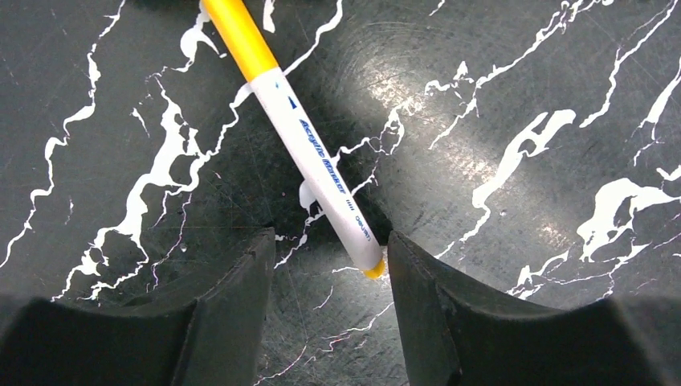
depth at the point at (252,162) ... 14.0 cm
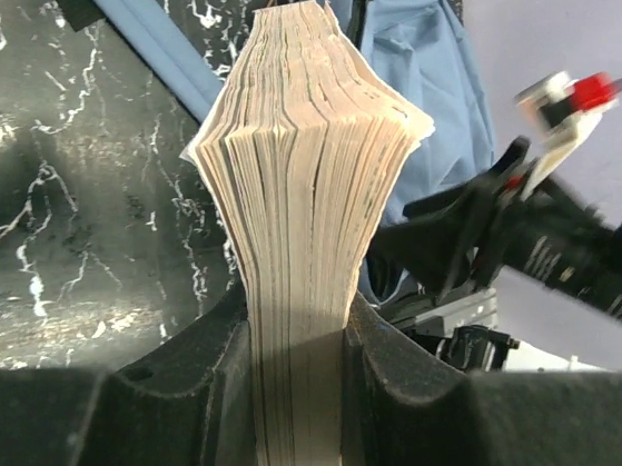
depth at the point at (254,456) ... 11.6 cm
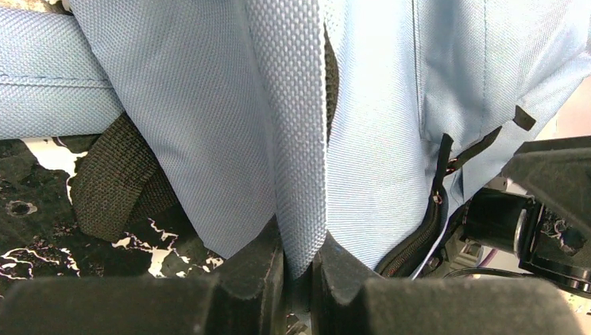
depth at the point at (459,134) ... 24.3 cm
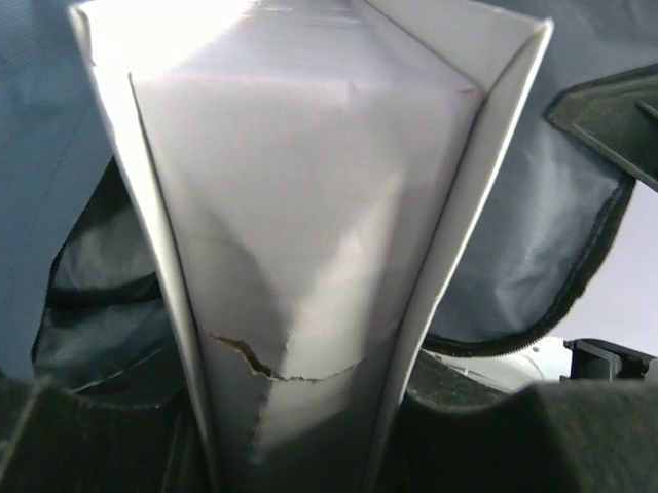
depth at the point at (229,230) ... 6.9 cm
